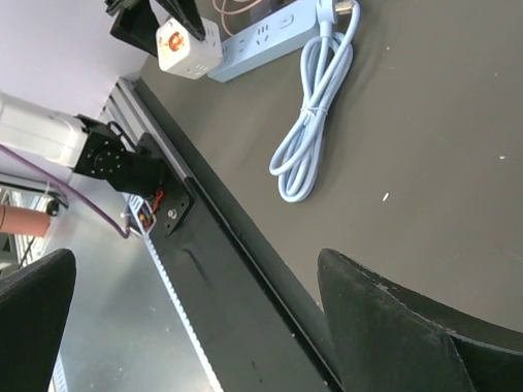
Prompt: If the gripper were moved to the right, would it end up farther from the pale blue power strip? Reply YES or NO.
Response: NO

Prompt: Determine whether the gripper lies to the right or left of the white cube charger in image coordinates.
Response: right

